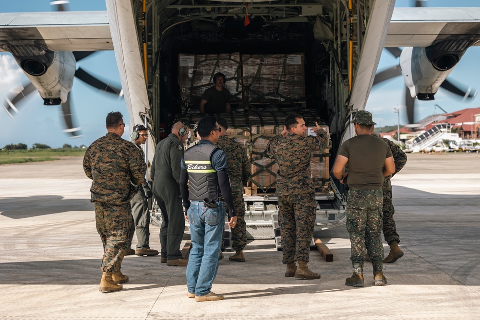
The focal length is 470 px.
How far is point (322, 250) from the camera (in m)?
6.082
